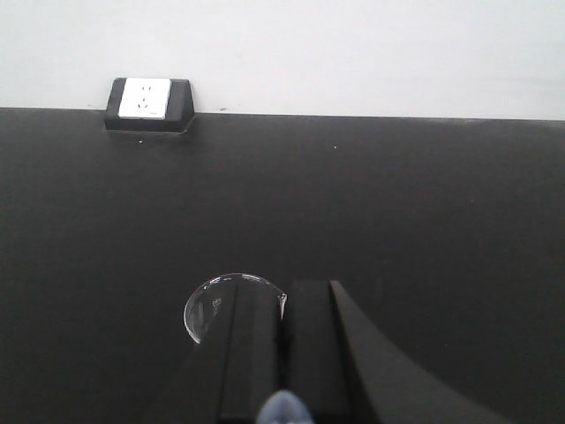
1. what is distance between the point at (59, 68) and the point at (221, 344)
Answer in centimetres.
90.9
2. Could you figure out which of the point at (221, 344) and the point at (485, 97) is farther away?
point at (485, 97)
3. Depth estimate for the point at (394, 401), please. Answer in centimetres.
6.9
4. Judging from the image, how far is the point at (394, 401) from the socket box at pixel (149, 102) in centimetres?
81.7
